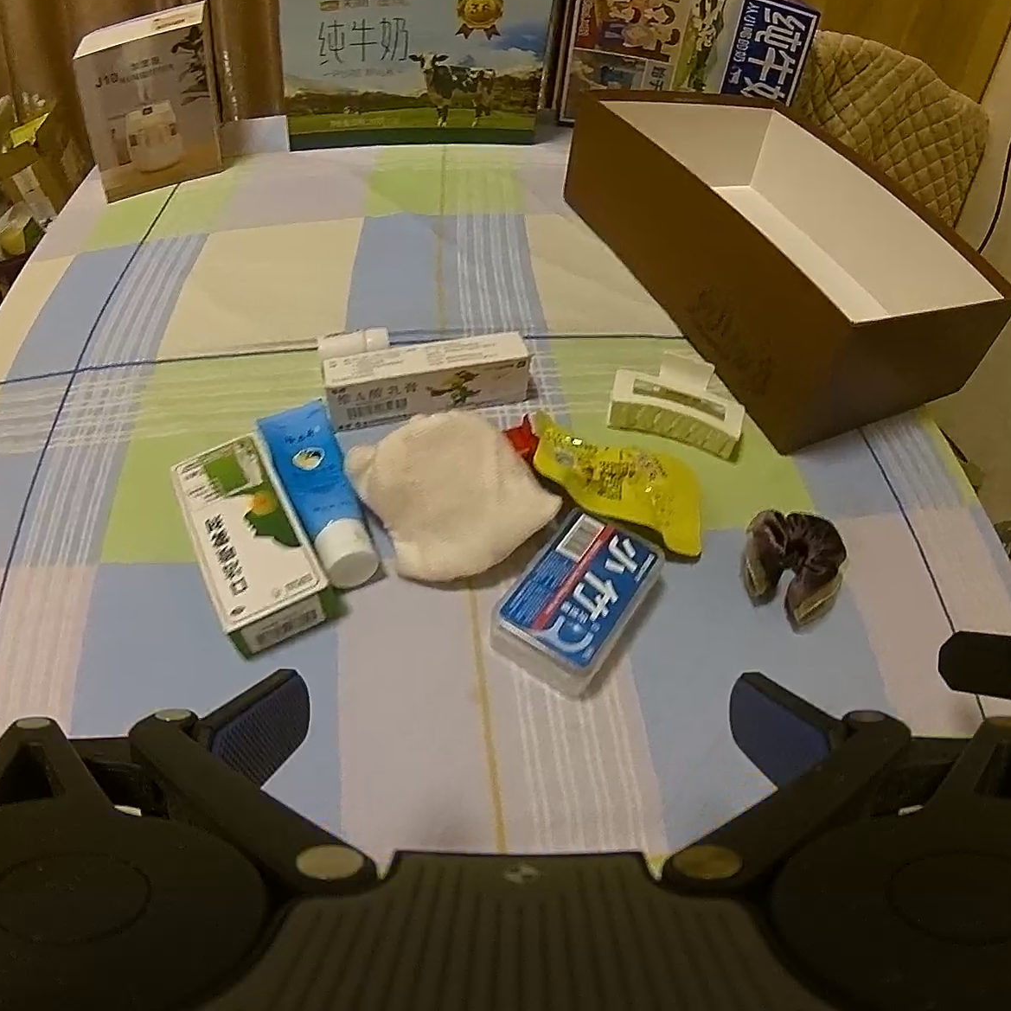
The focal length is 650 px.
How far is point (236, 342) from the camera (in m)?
0.420
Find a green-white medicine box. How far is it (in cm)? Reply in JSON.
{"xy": [252, 553], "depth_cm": 29.8}
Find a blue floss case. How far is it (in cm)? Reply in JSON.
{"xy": [581, 601], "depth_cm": 29.9}
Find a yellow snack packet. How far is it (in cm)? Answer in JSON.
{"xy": [624, 480], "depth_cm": 35.0}
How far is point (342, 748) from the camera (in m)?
0.280
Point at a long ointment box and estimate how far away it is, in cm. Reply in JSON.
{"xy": [430, 380], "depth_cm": 37.5}
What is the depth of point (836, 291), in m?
0.531
